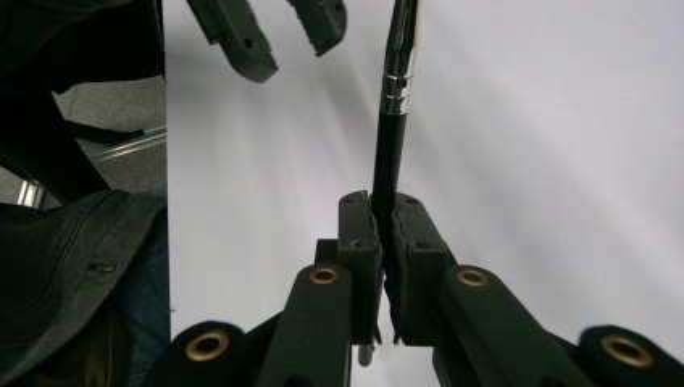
Seen from the camera, the slim black barrel at <387, 160> lies at a depth of 3.4 inches.
The z-distance from the camera to pixel <620, 294> is 6.2 inches.
The camera sees pixel <671, 178> at a depth of 7.2 inches.
From the camera's viewpoint, the farther of pixel <439, 87> and pixel <642, 166> is pixel <439, 87>.
The range offset of pixel <357, 79> beyond pixel <308, 179> is 1.6 inches.
The range from the camera to pixel <446, 47> is 10.5 inches.
